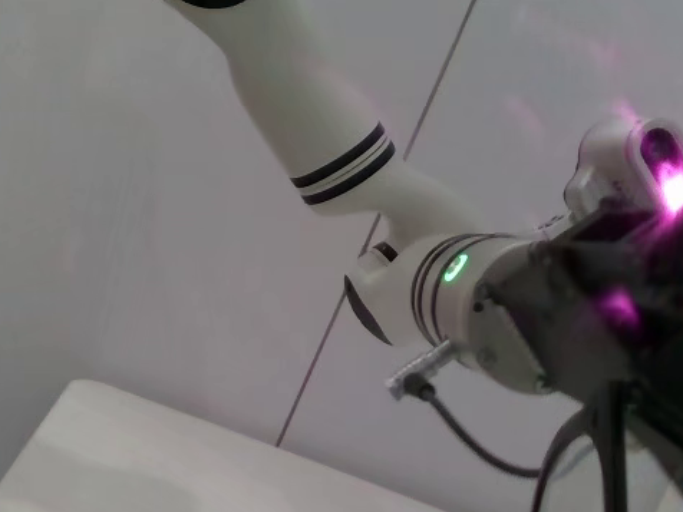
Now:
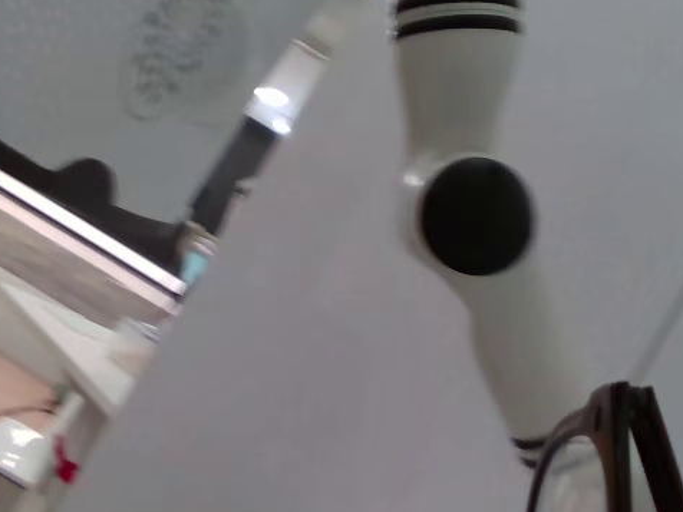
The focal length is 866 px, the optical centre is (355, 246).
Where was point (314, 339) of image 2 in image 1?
[96, 118]
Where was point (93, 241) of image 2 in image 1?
out of view
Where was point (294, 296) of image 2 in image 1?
[64, 74]
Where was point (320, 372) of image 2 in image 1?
[109, 151]
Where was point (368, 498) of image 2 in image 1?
[180, 268]
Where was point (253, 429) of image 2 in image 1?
[47, 220]
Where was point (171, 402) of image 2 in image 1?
out of view
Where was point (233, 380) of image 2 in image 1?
[14, 173]
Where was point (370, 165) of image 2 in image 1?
out of view
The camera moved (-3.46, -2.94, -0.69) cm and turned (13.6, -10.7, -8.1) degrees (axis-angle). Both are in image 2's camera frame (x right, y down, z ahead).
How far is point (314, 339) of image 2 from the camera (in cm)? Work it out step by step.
Same point in image 1: (96, 118)
Lens distortion: small
Corrected for the turn = (96, 118) rotated by (-13.6, 10.7, 8.1) degrees = (272, 303)
Parallax in x = 272 - 314 = -42 px
Pixels from centre = 272 - 355 = -83 px
Depth = (focal length * move right - pixels from centre * move ahead) / parallax = (866 * (-3.46) - (-83) * (-0.69)) / (-42) = (-2996.36 - 57.27) / (-42) = -3053.63 / (-42) = 72.7 cm
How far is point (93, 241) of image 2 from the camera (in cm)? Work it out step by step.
Same point in image 1: out of view, so can't triangulate
Depth by eye ~ 275.4 cm
